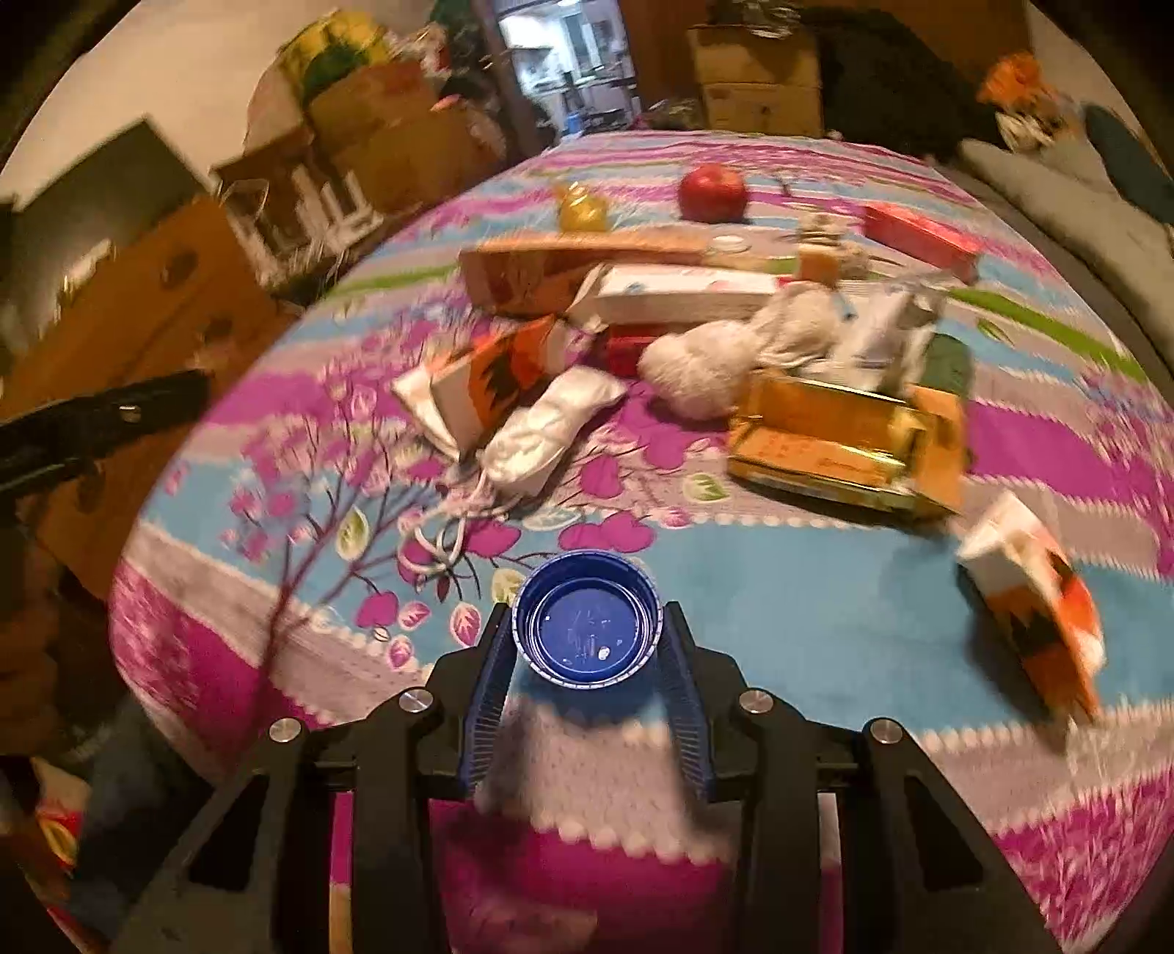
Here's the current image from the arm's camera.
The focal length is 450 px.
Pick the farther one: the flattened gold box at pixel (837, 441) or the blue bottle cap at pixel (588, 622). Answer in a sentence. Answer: Of the flattened gold box at pixel (837, 441) and the blue bottle cap at pixel (588, 622), the more distant from the viewpoint is the flattened gold box.
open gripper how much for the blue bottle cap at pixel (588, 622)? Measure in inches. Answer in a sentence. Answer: The span of the blue bottle cap at pixel (588, 622) from edge to edge is 1.5 inches.
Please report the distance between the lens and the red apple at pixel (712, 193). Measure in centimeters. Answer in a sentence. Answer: The red apple at pixel (712, 193) lies at roughly 36.5 centimeters from the camera.
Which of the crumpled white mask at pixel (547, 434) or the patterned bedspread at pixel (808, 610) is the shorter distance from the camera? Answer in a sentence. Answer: Weighing the crumpled white mask at pixel (547, 434) against the patterned bedspread at pixel (808, 610) for camera distance, the nearer is the patterned bedspread.
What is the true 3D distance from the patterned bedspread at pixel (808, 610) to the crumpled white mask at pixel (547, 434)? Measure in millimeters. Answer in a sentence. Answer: The vector from the patterned bedspread at pixel (808, 610) to the crumpled white mask at pixel (547, 434) has a length of 121 millimeters.
